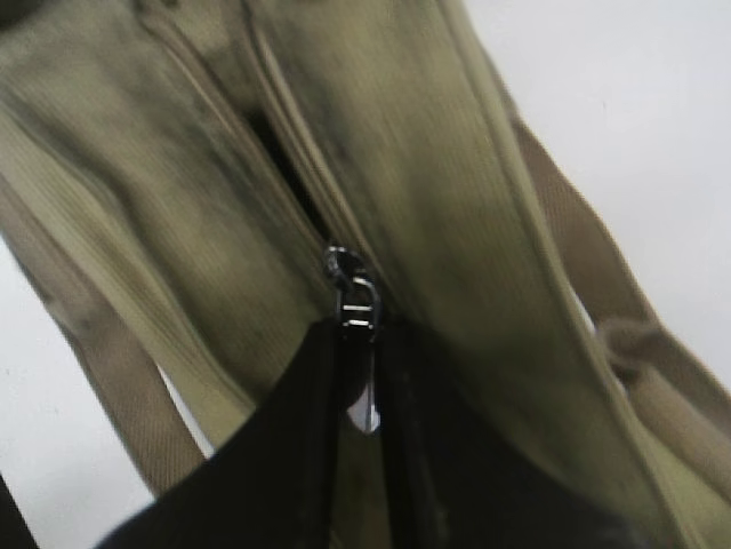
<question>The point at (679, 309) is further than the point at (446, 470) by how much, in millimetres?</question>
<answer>roughly 245 millimetres</answer>
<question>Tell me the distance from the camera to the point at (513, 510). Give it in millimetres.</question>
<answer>roughly 60 millimetres</answer>
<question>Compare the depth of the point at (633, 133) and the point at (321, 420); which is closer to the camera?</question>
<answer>the point at (321, 420)</answer>
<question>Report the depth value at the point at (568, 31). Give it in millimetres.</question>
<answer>roughly 326 millimetres</answer>
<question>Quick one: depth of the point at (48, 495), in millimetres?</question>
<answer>roughly 272 millimetres</answer>
